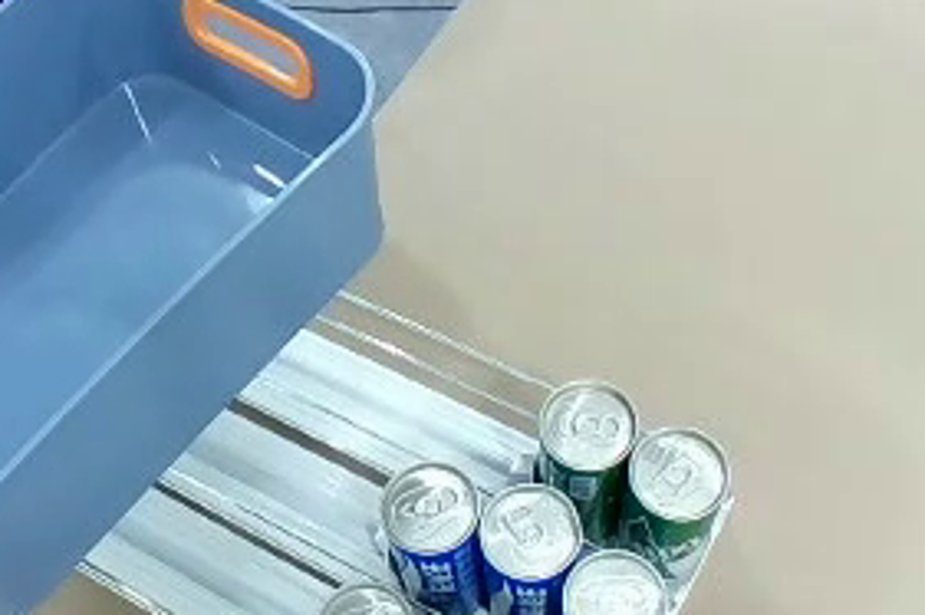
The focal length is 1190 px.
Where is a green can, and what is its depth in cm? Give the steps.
Position in the image: (676, 465)
Edges: (629, 476), (717, 520)
Size in the image = √((717 - 629)² + (520 - 476)²) = 98 px
True size ≈ 5.1 cm
Distance from the camera = focal length × true size / size in the image = 1190 × 5.1 / 98 = 61.9 cm
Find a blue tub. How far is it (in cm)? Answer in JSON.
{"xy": [18, 294], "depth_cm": 56.2}
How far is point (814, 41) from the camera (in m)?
0.834
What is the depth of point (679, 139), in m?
0.819
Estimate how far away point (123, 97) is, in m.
0.588
